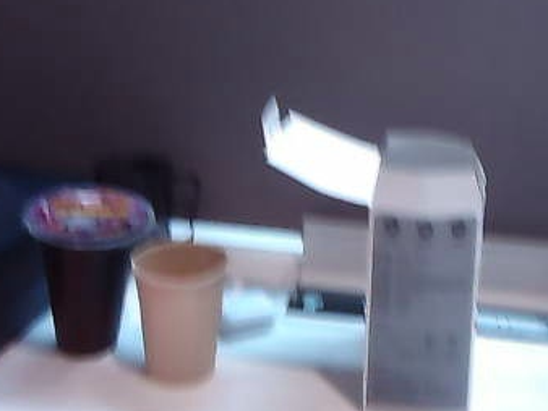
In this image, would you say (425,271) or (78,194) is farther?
(78,194)

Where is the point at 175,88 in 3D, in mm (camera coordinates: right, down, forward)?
(-102, -124, 781)

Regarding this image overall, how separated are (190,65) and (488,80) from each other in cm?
30.4

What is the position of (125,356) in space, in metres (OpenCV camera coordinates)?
(-0.120, 0.124, 0.632)

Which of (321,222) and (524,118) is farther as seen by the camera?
(321,222)

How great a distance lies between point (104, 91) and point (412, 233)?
429 mm

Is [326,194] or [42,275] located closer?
[42,275]

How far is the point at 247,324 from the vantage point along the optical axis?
660mm

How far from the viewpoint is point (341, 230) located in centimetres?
75.8

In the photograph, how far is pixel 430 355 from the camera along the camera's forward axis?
20.95 inches

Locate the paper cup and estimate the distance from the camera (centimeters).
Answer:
[180,311], 56.5 centimeters

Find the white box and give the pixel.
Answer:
[422, 275]

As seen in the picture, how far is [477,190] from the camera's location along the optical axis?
48.3cm

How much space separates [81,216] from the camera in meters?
0.622

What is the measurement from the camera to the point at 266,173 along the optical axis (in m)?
0.795

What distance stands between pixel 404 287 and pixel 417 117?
264 millimetres

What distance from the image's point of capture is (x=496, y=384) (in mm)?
592

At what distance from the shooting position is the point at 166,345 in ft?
1.902

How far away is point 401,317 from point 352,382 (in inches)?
3.87
